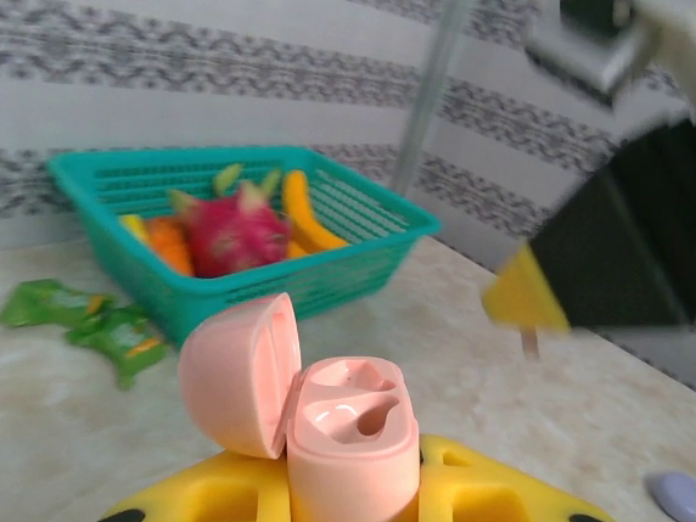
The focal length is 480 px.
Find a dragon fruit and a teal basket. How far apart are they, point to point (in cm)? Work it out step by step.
Dragon fruit: pixel (236, 234), depth ≈ 45.6 cm
Teal basket: pixel (110, 185), depth ≈ 49.9 cm
Gap in the image plane ≈ 15.4 cm
Depth gap = 49.9 − 45.6 = 4.3 cm
Straight-line distance = √(gap in the image plane² + depth gap²) = √(15.4² + 4.3²) = 16.0 cm
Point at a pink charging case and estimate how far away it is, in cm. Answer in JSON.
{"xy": [342, 416], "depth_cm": 7.7}
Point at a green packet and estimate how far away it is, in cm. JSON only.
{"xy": [39, 301], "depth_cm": 41.2}
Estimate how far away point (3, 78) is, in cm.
41.5
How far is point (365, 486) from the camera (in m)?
0.063
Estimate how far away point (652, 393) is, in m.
0.567
